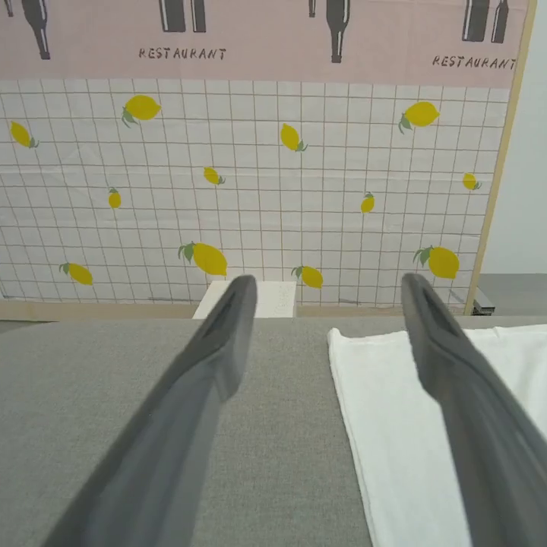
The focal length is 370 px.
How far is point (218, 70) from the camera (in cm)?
75.4
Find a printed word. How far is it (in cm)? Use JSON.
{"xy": [150, 52], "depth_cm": 73.5}
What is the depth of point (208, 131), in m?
0.807
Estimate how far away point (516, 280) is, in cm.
117.0
